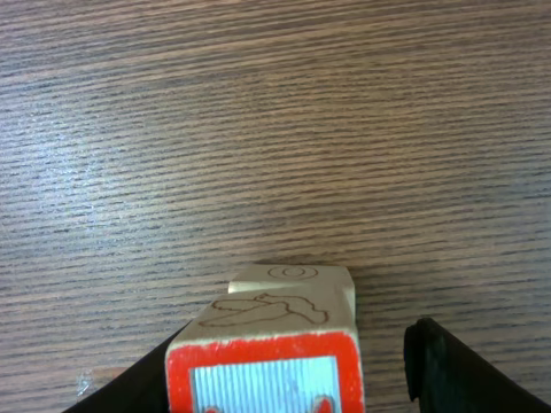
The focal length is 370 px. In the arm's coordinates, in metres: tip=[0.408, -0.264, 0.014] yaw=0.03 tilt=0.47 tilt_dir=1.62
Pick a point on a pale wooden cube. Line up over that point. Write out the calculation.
Pale wooden cube: at (264, 275)
Where the gripper would land: (313, 338)
Gap right in the image ≈ -0.014 m
Gap up in the image ≈ 0.015 m
Image right, in the arm's axes = (cos(yaw), sin(yaw)) = (cos(0.03), sin(0.03)) = (1.000, 0.030)
Image up, in the arm's axes = (-sin(yaw), cos(yaw)) = (-0.030, 1.000)
Move = gap right × image right + gap up × image up = -0.014 × (1.000, 0.030) + 0.015 × (-0.030, 1.000) = (-0.014, 0.015) m
Target = tip + move = (0.408, -0.264) + (-0.014, 0.015) = (0.394, -0.249) m
Length of the move = √((-0.014)² + 0.015²) = 0.021 m
Already lined up (within 0.02 m)? 0.021 ≥ 0.02, so no
